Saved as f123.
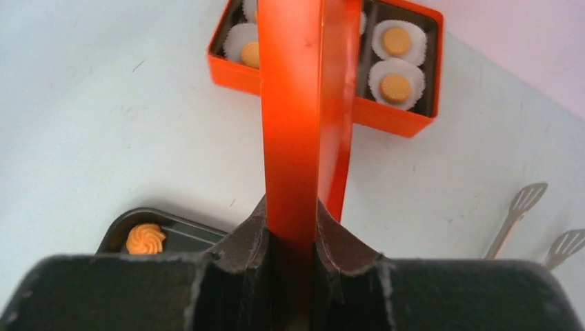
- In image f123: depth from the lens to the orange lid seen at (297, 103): 7.5 cm
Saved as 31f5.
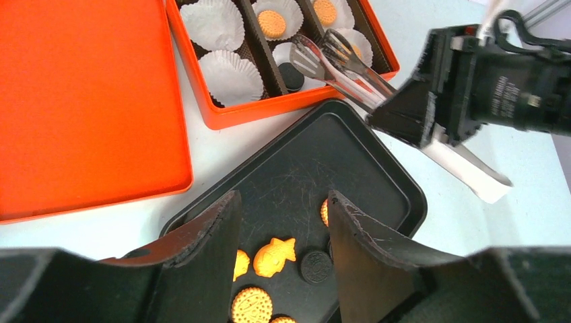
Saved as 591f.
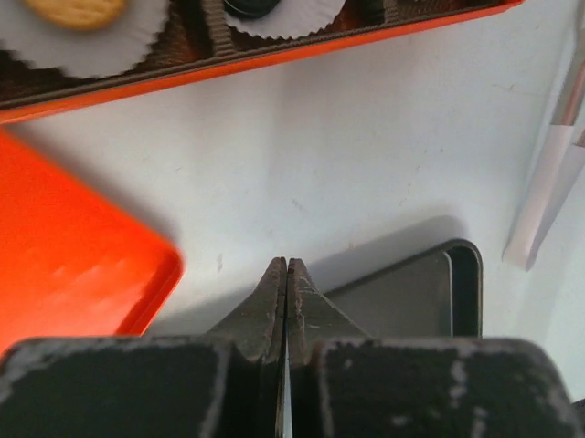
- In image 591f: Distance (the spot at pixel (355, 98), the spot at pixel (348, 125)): 2.0 cm
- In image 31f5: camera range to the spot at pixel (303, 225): 39.6 cm
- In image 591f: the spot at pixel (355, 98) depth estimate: 27.8 cm
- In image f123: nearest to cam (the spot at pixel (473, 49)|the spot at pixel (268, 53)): the spot at pixel (268, 53)
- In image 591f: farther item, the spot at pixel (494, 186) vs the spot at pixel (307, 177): the spot at pixel (494, 186)
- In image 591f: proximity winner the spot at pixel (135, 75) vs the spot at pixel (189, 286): the spot at pixel (135, 75)
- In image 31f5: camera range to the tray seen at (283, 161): 41.3 cm
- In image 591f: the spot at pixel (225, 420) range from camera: 3.5 cm
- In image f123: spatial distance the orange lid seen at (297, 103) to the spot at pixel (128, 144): 37.5 cm
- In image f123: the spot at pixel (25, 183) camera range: 34.9 cm
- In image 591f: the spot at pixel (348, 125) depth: 28.0 cm
